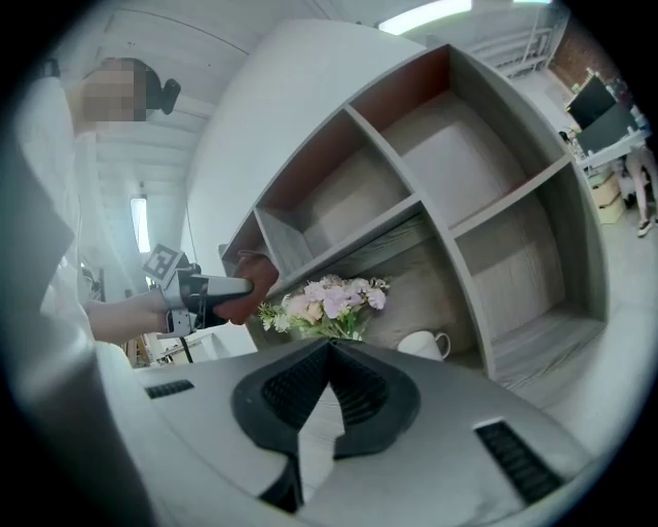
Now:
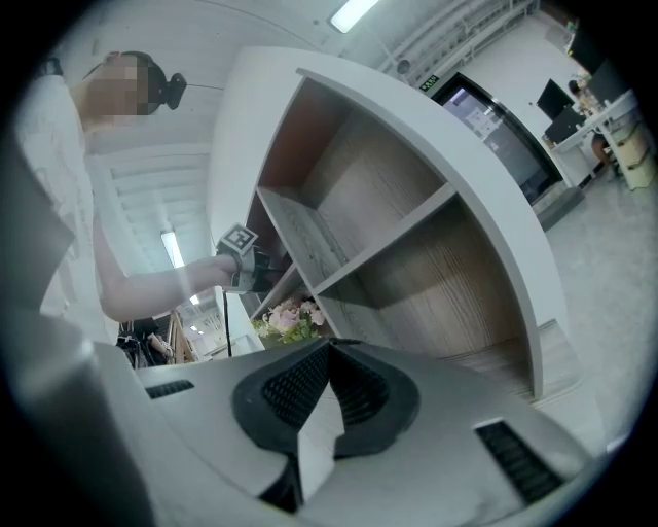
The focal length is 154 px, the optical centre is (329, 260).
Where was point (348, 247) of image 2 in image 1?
[435, 207]
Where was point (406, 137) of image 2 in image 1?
moved
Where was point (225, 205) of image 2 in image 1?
[220, 168]
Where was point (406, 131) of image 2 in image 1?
moved
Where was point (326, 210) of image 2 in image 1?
[409, 164]
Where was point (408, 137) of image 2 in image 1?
moved
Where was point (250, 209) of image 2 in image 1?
[317, 131]
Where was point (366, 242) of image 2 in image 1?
[459, 203]
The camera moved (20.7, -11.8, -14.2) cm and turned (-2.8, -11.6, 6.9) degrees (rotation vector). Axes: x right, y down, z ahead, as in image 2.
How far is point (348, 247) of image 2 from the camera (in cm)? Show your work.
Same point in image 1: (435, 207)
Lens distortion: too large to triangulate
Depth ≈ 35.8 cm
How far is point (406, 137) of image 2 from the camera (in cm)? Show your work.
Same point in image 1: it moved, so can't triangulate
Depth ≈ 11.8 cm
